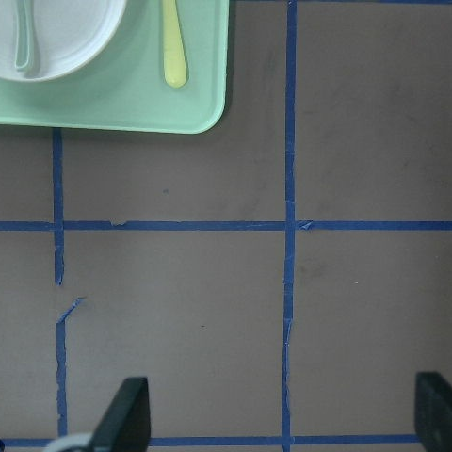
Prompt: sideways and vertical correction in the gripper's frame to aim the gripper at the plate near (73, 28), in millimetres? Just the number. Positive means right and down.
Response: [-190, -229]

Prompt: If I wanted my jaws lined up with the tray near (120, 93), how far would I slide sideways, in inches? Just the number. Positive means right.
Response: -5.7

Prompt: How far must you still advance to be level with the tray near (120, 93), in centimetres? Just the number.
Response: 30.7

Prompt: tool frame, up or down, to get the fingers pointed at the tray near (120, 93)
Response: up

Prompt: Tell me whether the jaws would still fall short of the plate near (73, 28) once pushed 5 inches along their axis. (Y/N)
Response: Y.

